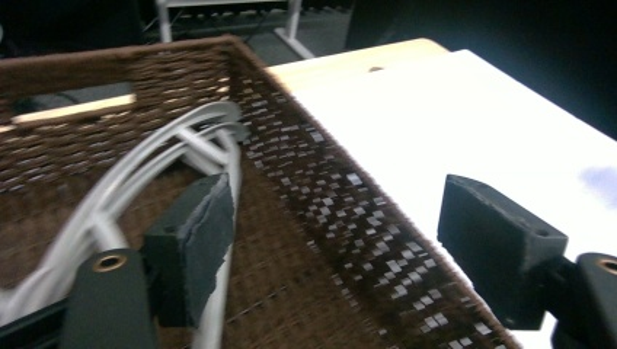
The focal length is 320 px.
Less than 0.3 meters from the camera: is that where pixel (219, 317) is? Reply YES or NO. YES
How far back from the lens is pixel (83, 45)? No need to be exact. 1.27 meters from the camera.
Find the distance between pixel (491, 233) and the camera. No need to be exact. About 0.08 meters.
Pixel (379, 293) further away than pixel (214, 160)? Reply YES or NO. NO
Please compute the straight-line distance between pixel (219, 317) and pixel (379, 293). No need to be exact. It comes to 0.12 meters.
If I'm looking through this camera, how far away is pixel (288, 221)? No need to be exact. Approximately 0.30 meters.
